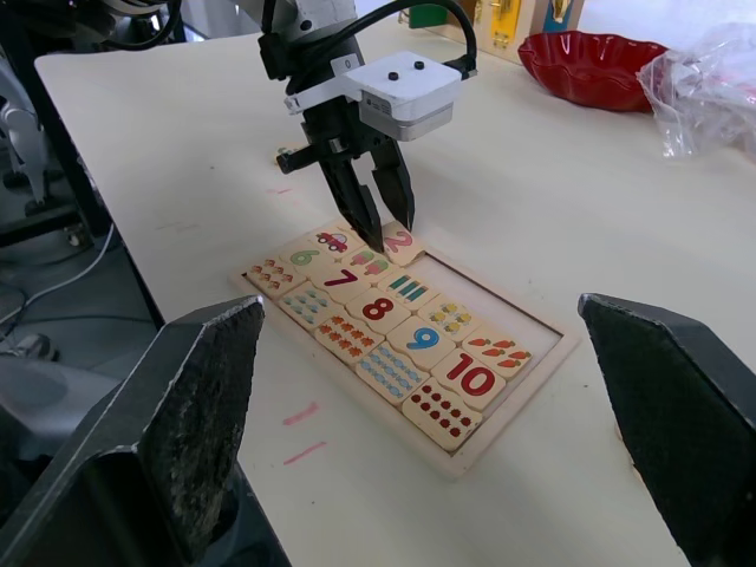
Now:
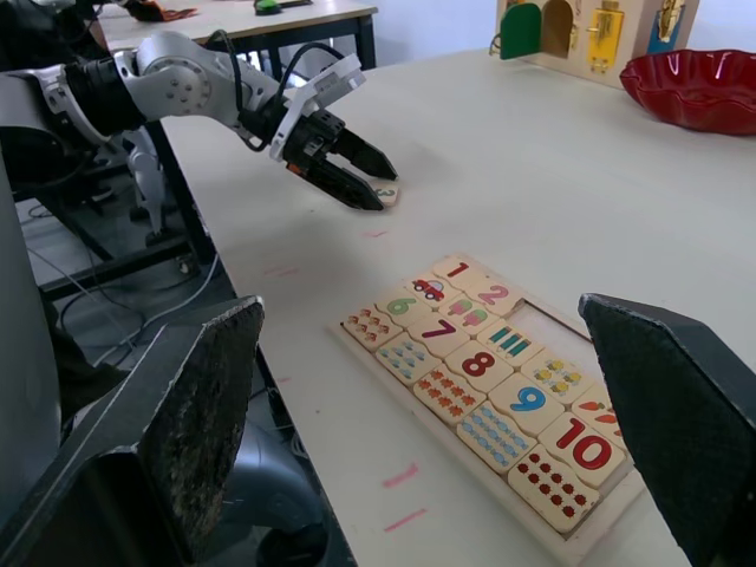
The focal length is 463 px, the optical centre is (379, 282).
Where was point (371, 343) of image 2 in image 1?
[274, 291]
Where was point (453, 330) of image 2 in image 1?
[354, 278]
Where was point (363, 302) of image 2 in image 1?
[266, 254]
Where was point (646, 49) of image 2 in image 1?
[542, 27]
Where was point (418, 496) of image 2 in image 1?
[318, 430]
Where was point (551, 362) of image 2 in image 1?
[445, 305]
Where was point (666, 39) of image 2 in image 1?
[560, 20]
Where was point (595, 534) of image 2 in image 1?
[478, 450]
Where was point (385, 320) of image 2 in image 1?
[289, 270]
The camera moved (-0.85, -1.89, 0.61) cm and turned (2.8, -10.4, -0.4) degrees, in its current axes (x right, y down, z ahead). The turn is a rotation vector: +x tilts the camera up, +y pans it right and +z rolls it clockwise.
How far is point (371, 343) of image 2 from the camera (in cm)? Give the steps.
In image 1: (274, 291)
Lens distortion: small
Without the rotation = (274, 291) rotated by (-2.8, 10.4, 0.4) degrees = (360, 313)
Parallax in y = 313 - 343 = -30 px
Pixels from centre = 313 - 282 = 31 px
Depth = (focal length * move down - pixels from centre * move ahead) / parallax = (463 * (-1.89) - 31 * 0.61) / (-30) = (-875.07 - 18.91) / (-30) = -893.98 / (-30) = 29.8 cm
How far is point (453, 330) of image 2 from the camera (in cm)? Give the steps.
In image 1: (354, 278)
Lens distortion: small
Without the rotation = (354, 278) rotated by (-2.8, 10.4, 0.4) degrees = (438, 301)
Parallax in y = 301 - 330 = -29 px
Pixels from centre = 301 - 282 = 19 px
Depth = (focal length * move down - pixels from centre * move ahead) / parallax = (463 * (-1.89) - 19 * 0.61) / (-29) = (-875.07 - 11.59) / (-29) = -886.66 / (-29) = 30.6 cm
